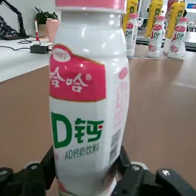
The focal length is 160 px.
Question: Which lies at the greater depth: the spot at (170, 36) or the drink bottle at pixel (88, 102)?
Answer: The spot at (170, 36) sits farther back.

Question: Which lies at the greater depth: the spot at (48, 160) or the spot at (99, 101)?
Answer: The spot at (48, 160) sits farther back.

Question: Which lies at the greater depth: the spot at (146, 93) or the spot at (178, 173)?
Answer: The spot at (146, 93) sits farther back.

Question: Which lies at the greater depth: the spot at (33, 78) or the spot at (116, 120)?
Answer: The spot at (33, 78) sits farther back.

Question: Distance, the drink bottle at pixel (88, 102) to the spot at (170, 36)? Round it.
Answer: 0.95 m or so.

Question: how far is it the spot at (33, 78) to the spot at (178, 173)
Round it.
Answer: roughly 0.44 m

